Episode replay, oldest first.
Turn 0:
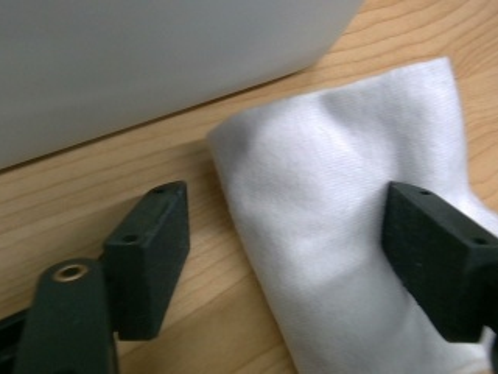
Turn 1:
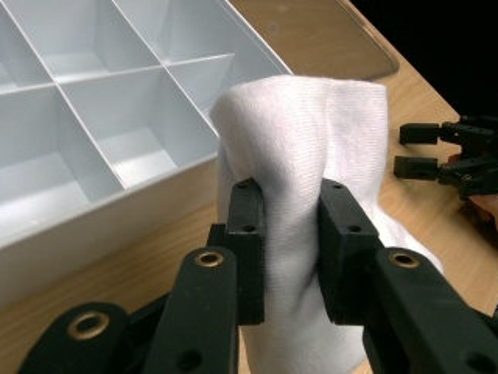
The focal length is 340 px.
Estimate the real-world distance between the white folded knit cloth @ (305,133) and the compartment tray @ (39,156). approx 9.8 inches
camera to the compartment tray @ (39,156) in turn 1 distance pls Maybe 10.5 inches.
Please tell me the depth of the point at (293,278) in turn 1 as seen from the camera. Its depth is about 3.7 inches.
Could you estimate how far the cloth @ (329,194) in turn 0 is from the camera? Approximately 4.2 inches.
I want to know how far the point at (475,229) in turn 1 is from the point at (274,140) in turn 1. I get 19.2 inches.
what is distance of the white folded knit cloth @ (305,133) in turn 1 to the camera Roughly 3.8 inches.
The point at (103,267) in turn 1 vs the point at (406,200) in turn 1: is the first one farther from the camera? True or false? false
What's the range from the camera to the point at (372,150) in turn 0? Depth: 4.3 inches.
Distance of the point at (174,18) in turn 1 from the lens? 14.2 inches.
